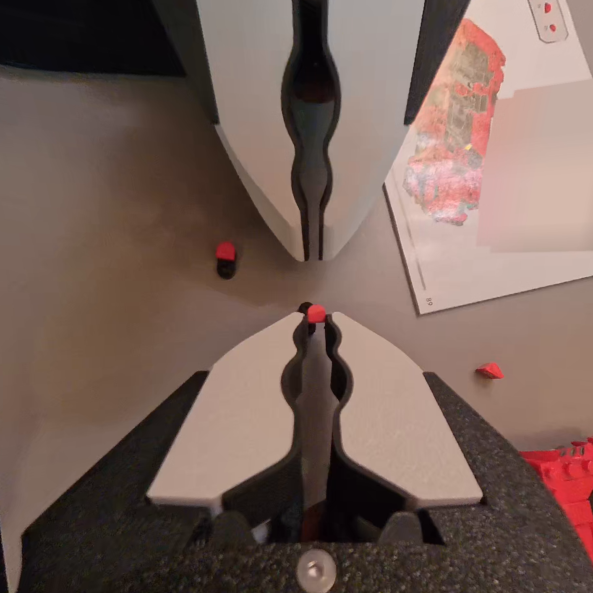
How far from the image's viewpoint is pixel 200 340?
0.157 metres

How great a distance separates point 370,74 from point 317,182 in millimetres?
69

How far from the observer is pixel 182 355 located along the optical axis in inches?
6.11

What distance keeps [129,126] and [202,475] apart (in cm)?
17.6

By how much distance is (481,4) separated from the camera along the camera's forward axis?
198mm

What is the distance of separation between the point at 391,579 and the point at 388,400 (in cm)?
4.2

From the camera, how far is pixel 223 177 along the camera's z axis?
176mm

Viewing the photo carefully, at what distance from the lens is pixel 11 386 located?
6.02 inches

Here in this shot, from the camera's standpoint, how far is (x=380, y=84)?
10.9 cm

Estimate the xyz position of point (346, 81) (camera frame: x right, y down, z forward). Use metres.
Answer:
(0.016, -0.063, 0.110)

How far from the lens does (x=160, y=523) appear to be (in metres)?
0.057

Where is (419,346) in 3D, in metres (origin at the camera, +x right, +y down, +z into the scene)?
(0.059, 0.024, 0.154)

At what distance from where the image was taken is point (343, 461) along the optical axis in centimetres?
6.6

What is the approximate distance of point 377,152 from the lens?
0.385 feet

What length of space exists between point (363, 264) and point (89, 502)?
0.448 ft

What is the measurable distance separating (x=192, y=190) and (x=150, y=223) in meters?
0.025

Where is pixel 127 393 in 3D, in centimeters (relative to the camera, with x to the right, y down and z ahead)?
(-7.4, 4.4, 15.1)
